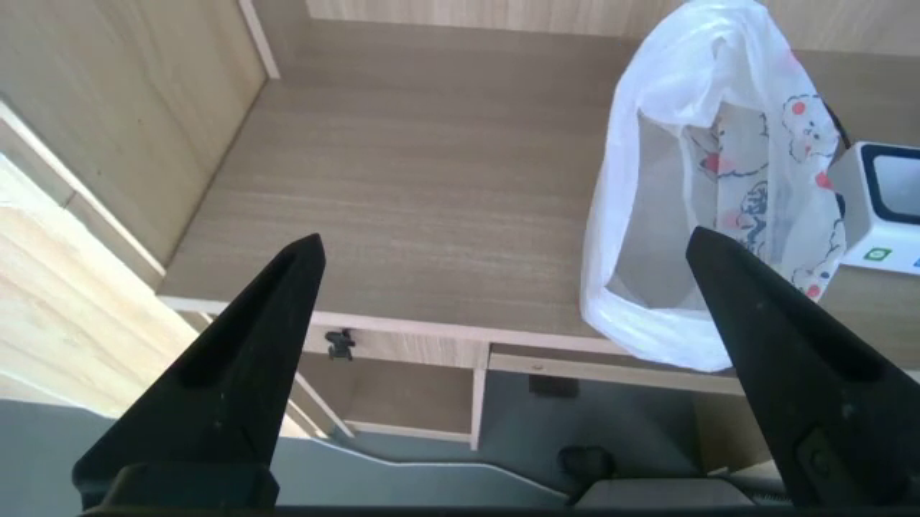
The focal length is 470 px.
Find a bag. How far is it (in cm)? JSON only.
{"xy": [720, 150], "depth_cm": 52.0}
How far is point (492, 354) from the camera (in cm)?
50.9
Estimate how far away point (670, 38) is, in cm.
44.9
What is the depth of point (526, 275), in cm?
44.5
